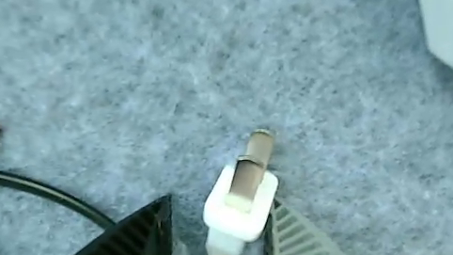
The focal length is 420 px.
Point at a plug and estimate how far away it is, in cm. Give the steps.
Pixel: (238, 203)
Edge pixels: (207, 197), (263, 227)
Span in the image = √((263 − 207)² + (227 − 197)²) = 64 px
Real span ≈ 1.6 cm
Distance from the camera = focal length × real span ÷ span in the image = 420 × 1.6 ÷ 64 = 10.5 cm
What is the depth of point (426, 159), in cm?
11.5
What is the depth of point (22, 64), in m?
0.101
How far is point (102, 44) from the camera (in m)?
0.099
